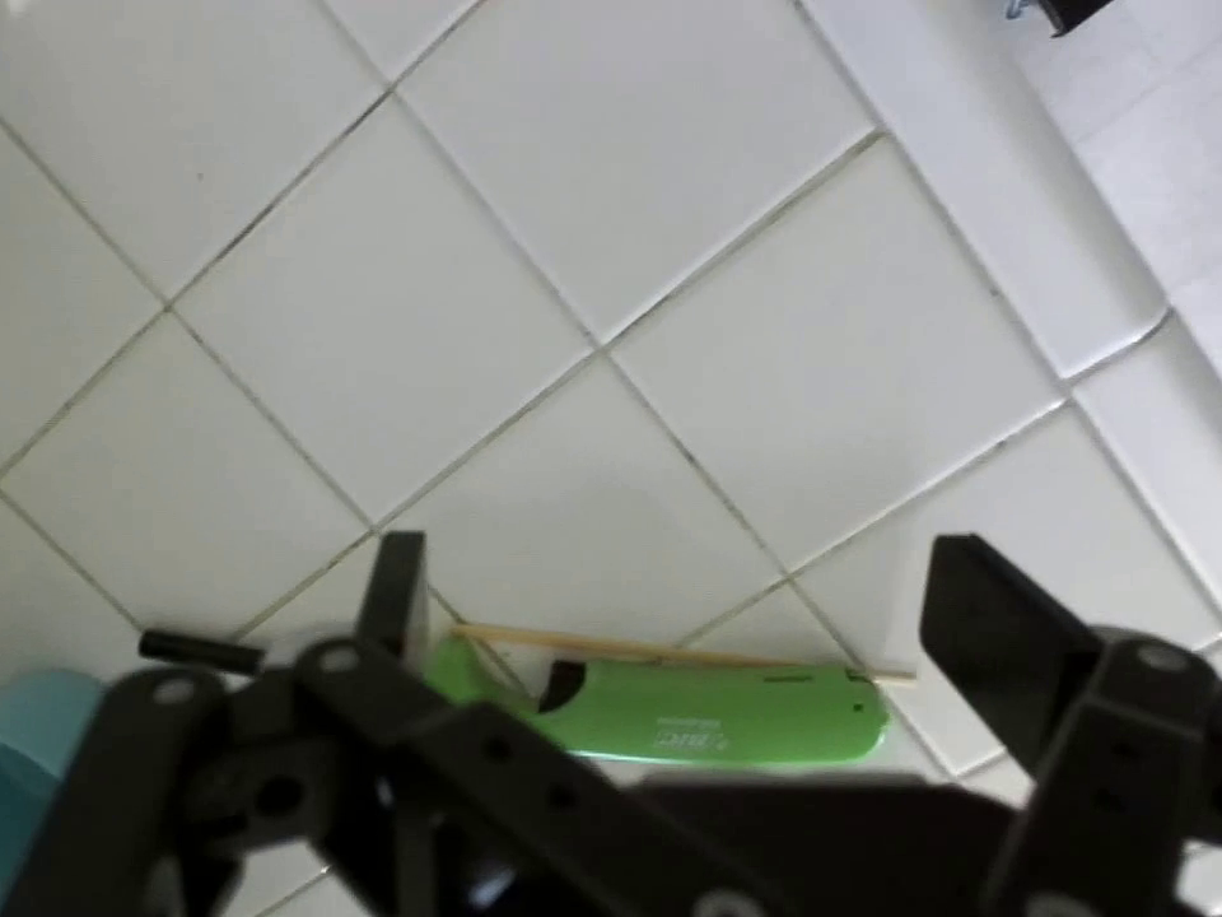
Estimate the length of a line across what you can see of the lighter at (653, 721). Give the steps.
Actual size ~ 3.5 cm
Edges: (651, 760), (658, 663)
Apparent size = sqrt((658 - 651)**2 + (760 - 663)**2) = 97 px
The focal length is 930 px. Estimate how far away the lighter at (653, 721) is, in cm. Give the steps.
Distance = focal length * actual size / apparent size = 930 * 3.5 / 97 = 33.6 cm
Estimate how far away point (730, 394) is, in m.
0.323
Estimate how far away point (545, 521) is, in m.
0.348
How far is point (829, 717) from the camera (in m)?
0.340
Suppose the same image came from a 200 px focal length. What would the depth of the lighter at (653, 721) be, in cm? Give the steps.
Distance = focal length * actual size / apparent size = 200 * 3.5 / 97 = 7.2 cm
